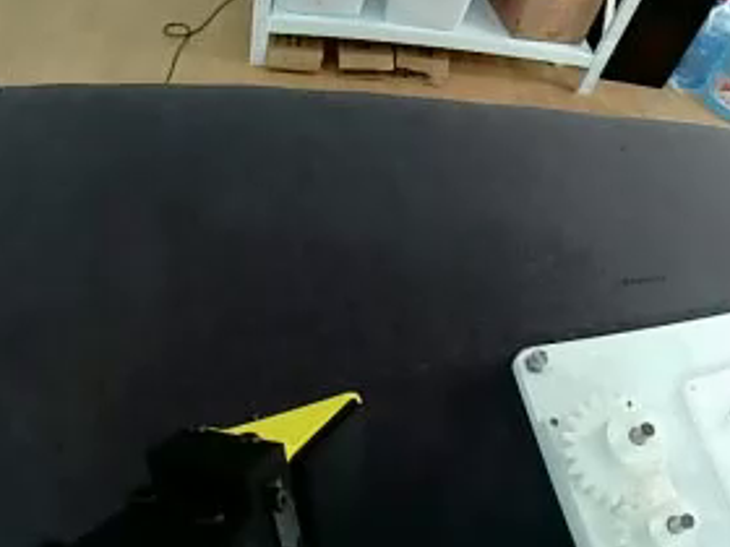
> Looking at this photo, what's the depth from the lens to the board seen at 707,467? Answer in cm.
About 26.1 cm.
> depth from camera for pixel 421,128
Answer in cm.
About 39.9 cm from the camera.
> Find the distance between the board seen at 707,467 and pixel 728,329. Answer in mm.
Approximately 115 mm.
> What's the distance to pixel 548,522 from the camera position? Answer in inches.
It's about 9.8 in away.
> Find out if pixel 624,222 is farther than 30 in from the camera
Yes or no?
No
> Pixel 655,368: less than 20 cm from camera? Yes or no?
No
